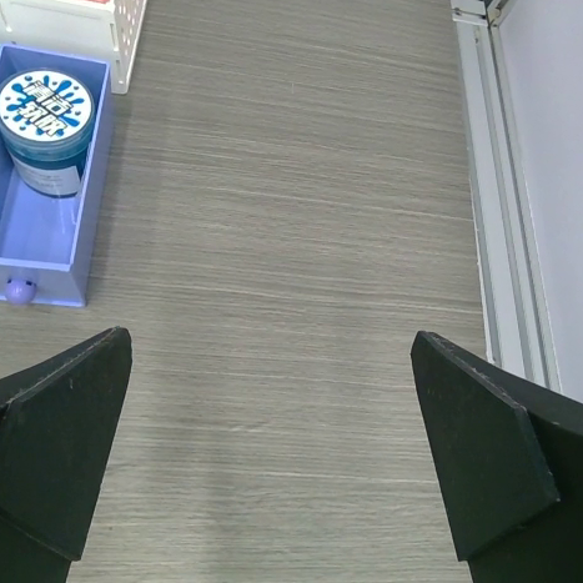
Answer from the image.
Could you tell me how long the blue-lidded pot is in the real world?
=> The object referred to as the blue-lidded pot is roughly 8.8 cm long.
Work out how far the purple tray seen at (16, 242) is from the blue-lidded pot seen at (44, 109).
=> From the purple tray seen at (16, 242) to the blue-lidded pot seen at (44, 109) it is 10.2 cm.
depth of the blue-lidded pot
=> The camera is separated from the blue-lidded pot by 32.6 cm.
